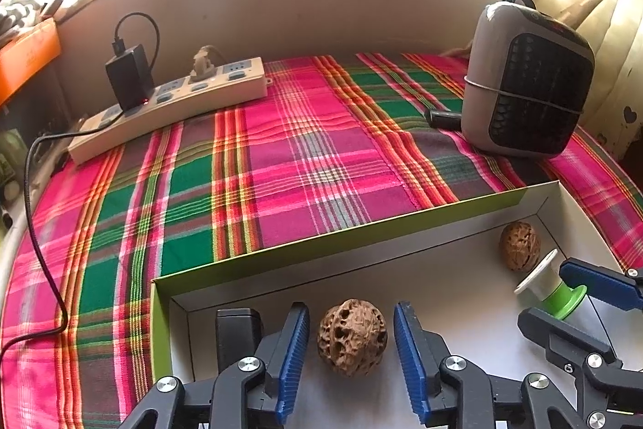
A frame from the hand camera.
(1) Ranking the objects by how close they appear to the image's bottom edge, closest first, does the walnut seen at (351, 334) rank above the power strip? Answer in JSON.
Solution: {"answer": "yes"}
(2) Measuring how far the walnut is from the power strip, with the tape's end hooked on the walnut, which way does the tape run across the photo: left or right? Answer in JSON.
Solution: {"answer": "left"}
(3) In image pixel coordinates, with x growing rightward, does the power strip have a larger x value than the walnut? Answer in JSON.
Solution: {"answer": "no"}
